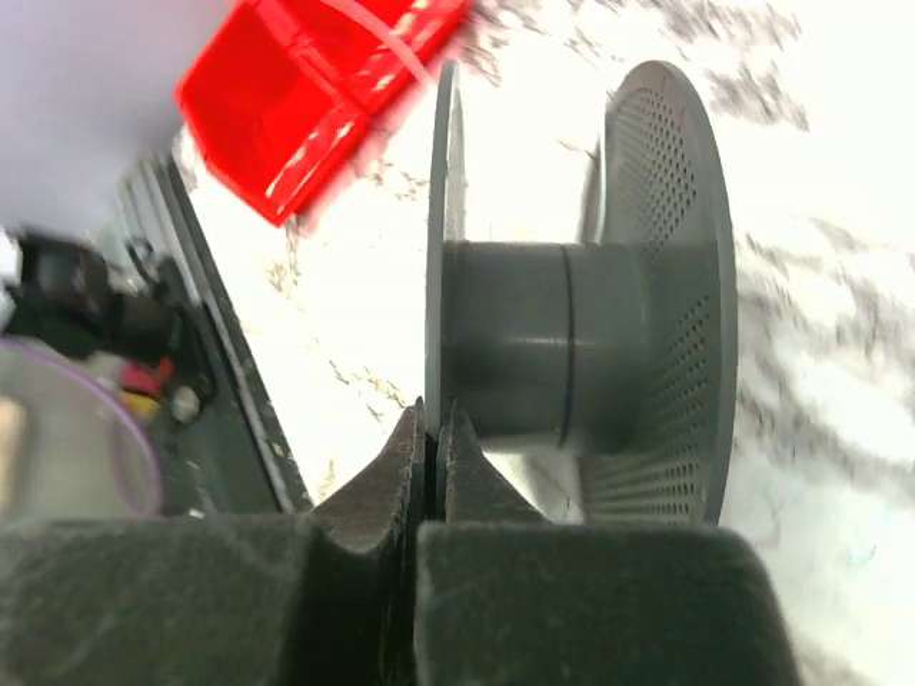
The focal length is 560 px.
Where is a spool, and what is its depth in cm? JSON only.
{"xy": [589, 349], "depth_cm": 17.2}
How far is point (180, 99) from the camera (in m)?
0.500
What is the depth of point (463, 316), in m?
0.177
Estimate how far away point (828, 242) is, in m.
0.264
